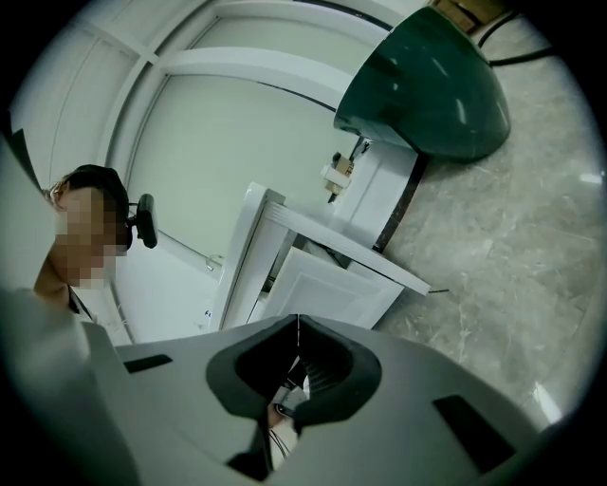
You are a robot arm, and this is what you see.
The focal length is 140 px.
Input: is the surface at [319, 177] behind the surface at [388, 299] depth-wise
(Y/N)
Output: Y
Input: Would you say the surface at [294, 187] lies more than 300 centimeters from where the camera is? (Y/N)
Output: N
Input: Which is nearer to us in this shot, the surface at [250, 269] or the surface at [200, 261]?
Output: the surface at [250, 269]
Input: how far the surface at [294, 187] from the surface at [395, 318]
Measure in centimeters.
Output: 103.5 centimeters
Input: Can you tell how far the surface at [395, 318] is from the camera, in centimeters?
Output: 58.8 centimeters
Input: Could you estimate how far the surface at [303, 311] is from the camera, in centimeters?
Output: 28.6 centimeters
